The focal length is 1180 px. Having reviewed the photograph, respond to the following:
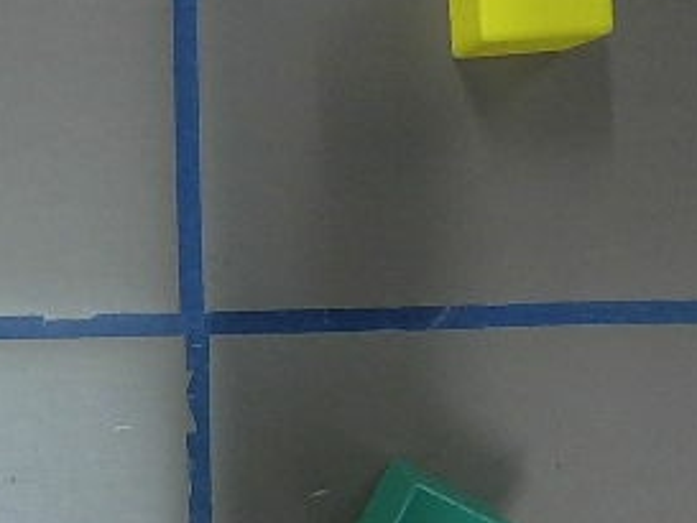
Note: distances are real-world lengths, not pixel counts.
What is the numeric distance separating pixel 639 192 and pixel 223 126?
0.577 feet

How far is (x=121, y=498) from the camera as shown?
489mm

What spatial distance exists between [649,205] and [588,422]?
9.5 cm

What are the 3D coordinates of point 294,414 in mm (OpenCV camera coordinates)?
(-23, 65, 499)

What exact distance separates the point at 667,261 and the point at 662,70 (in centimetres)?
7.9

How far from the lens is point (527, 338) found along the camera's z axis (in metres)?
0.51

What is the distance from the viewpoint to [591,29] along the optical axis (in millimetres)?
461

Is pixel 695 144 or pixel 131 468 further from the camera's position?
pixel 695 144

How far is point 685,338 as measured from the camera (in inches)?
20.62

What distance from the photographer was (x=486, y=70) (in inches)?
19.89

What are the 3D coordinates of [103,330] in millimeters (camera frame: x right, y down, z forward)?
(-102, 28, 484)

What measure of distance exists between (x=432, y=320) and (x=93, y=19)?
18.8cm

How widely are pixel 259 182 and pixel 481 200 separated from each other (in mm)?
93

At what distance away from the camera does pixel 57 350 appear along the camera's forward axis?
482mm

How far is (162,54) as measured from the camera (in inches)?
19.04

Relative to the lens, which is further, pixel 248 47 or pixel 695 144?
pixel 695 144

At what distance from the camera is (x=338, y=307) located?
0.50m

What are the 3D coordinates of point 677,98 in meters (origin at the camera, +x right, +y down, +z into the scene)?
(0.135, -0.067, 0.518)

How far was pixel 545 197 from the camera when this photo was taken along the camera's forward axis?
51.1 centimetres

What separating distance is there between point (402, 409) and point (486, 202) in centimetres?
9.3
